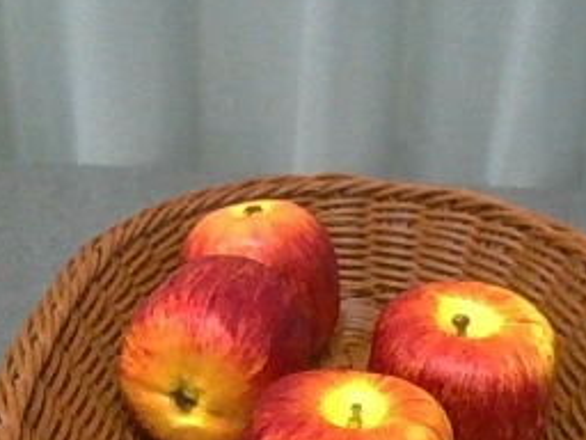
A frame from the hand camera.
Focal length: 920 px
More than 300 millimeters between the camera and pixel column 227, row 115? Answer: Yes
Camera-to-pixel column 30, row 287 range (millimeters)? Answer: 486 millimeters from the camera.
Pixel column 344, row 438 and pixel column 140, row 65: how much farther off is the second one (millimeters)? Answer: Something like 427 millimeters.
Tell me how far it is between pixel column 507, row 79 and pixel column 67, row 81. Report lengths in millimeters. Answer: I get 313 millimeters.
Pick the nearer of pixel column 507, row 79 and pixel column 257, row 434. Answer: That's pixel column 257, row 434.
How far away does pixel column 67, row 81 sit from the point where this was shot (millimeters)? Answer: It's about 679 millimeters away.
